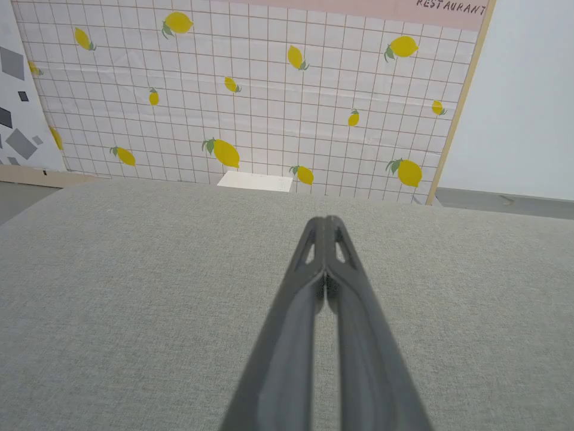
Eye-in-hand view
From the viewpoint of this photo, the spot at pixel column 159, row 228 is 36.7 cm away.
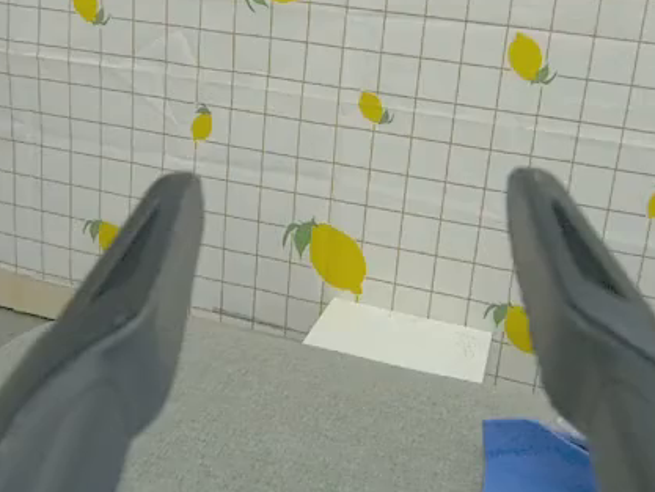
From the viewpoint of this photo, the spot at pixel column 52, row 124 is 113.5 cm away.
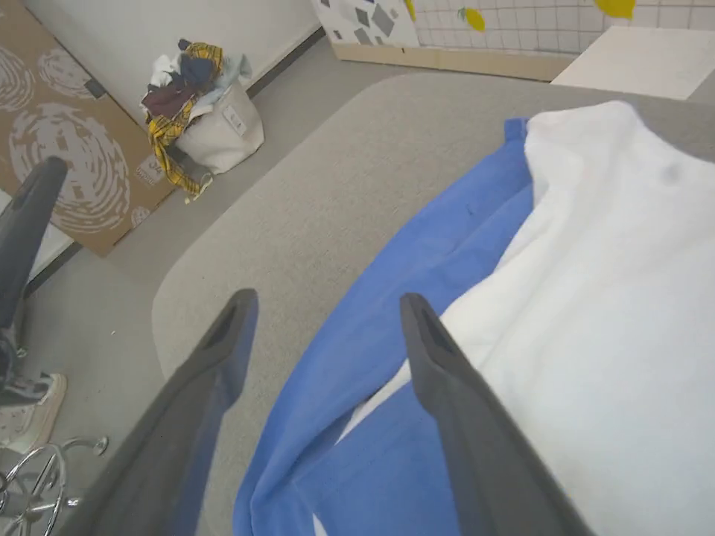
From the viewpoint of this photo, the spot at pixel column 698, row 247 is 21.7 cm away.
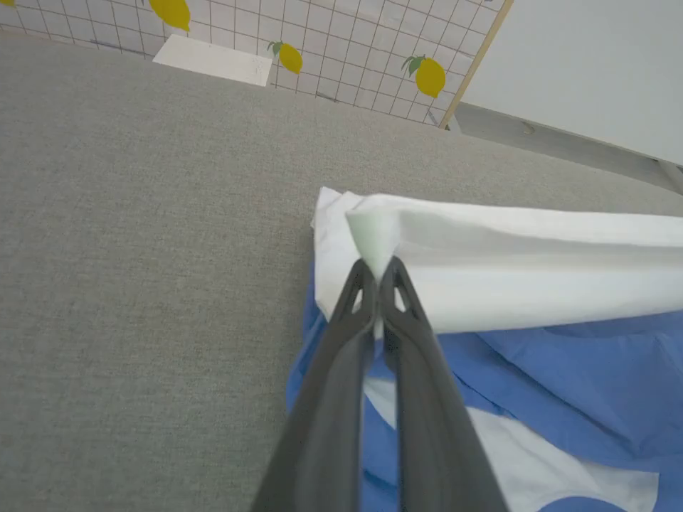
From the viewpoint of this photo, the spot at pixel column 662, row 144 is 122.6 cm away.
